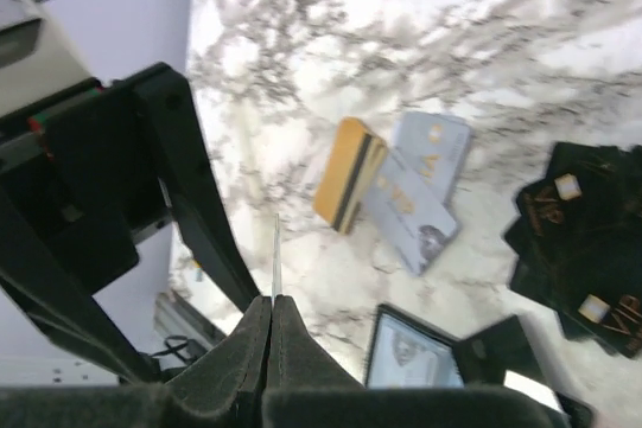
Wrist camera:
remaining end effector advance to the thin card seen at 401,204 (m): 0.155
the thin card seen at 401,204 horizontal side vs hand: right
